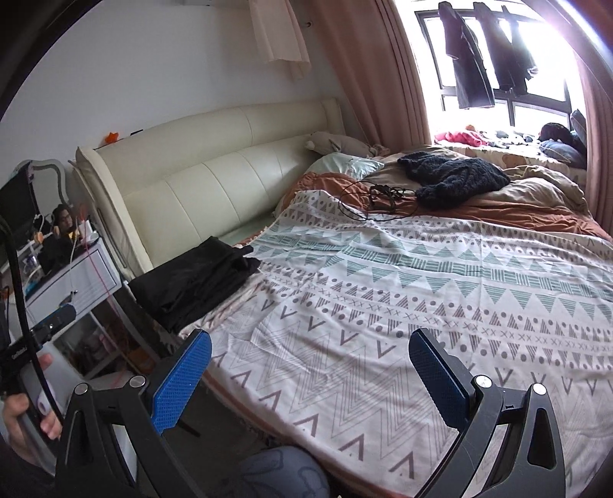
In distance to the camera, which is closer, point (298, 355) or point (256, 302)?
point (298, 355)

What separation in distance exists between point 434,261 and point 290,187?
2.928 ft

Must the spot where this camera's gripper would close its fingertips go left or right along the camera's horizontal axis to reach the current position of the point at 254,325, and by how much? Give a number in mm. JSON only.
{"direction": "left", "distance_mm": 128}

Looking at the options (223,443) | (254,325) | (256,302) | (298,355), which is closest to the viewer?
(298,355)

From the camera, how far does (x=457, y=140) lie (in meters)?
1.370

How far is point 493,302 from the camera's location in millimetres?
421

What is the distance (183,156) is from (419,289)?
3.577 ft

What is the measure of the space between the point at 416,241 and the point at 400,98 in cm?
124.0

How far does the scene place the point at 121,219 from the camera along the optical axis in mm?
669

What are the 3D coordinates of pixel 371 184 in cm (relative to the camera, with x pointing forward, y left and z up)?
(113.0, -31.7, 39.6)

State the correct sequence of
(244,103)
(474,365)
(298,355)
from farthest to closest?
(244,103) → (298,355) → (474,365)

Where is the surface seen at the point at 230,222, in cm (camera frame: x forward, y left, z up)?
(110.1, 38.1, 19.7)

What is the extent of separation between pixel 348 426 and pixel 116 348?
104.0 cm

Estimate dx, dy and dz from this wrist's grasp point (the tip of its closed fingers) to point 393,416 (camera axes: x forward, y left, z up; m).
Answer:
(0.159, -0.128, -0.198)

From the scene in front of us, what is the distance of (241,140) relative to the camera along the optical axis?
112.9cm

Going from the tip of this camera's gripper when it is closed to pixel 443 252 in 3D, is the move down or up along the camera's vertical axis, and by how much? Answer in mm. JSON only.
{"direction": "up", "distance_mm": 69}

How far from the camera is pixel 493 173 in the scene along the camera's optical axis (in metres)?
0.816

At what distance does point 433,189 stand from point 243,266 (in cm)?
83.8

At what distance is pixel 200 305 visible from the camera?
21.28 inches

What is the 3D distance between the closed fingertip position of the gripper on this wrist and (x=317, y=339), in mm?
355

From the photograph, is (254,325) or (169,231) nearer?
(254,325)

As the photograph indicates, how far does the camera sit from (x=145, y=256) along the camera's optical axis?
0.783 meters

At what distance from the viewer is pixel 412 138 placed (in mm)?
1418

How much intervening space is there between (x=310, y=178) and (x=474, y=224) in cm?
84.5

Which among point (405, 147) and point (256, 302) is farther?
point (405, 147)

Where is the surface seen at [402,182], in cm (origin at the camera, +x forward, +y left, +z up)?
(114.3, -50.3, 43.1)

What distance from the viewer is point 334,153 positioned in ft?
4.383
